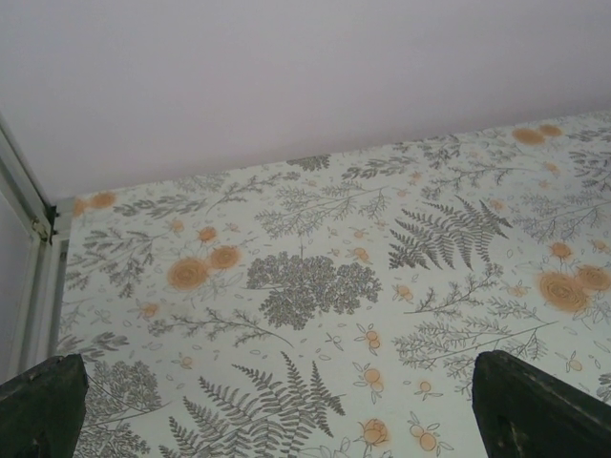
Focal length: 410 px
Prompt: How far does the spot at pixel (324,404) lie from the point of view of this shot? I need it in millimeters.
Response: Approx. 328 mm

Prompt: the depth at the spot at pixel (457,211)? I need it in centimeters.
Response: Approx. 48.6 cm

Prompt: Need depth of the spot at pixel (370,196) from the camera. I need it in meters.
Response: Approx. 0.496 m

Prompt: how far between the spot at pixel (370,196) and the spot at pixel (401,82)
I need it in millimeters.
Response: Approx. 150 mm

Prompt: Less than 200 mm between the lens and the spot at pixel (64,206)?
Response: No

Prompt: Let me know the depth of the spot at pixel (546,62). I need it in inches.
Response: Approx. 22.3 in

